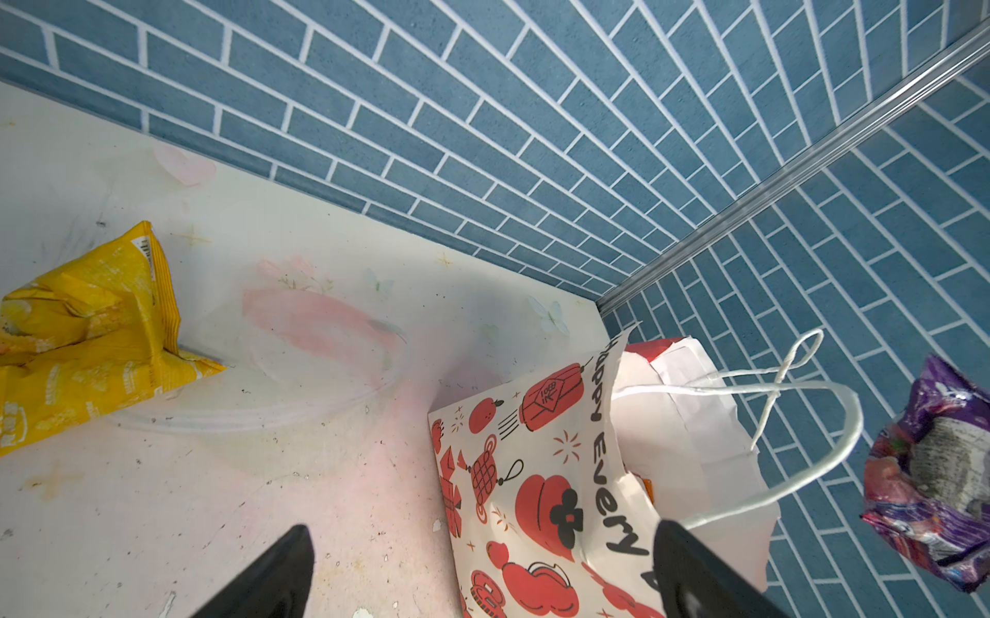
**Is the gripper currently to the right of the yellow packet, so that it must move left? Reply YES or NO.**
YES.

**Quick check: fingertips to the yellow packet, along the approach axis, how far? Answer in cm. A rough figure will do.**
Roughly 14 cm.

